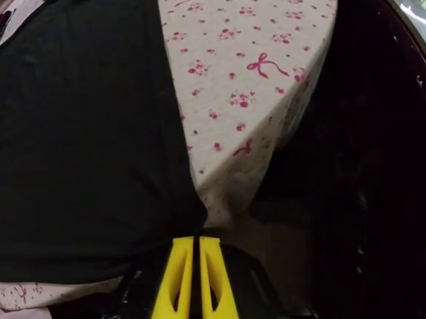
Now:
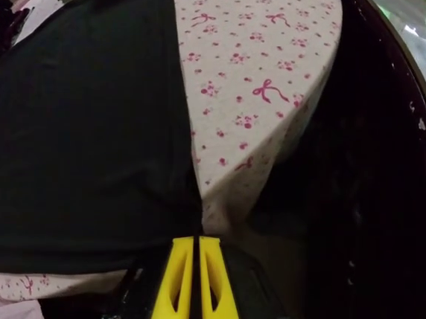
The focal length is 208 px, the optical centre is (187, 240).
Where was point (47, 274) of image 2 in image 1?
[40, 283]
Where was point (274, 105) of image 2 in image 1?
[272, 80]
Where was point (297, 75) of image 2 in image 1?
[295, 48]
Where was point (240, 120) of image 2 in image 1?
[235, 99]
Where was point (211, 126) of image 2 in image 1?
[202, 107]
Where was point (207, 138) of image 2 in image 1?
[198, 122]
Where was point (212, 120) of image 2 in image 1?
[203, 102]
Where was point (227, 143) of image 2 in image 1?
[221, 125]
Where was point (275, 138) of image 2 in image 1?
[275, 117]
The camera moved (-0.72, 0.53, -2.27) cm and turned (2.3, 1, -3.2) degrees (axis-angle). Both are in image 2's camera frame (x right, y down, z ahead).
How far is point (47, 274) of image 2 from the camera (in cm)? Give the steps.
Same point in image 1: (40, 283)
Lens distortion: too large to triangulate
Estimated depth ≈ 24.4 cm
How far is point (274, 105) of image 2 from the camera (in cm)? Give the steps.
Same point in image 1: (272, 80)
Lens distortion: too large to triangulate
Estimated depth ≈ 16.7 cm
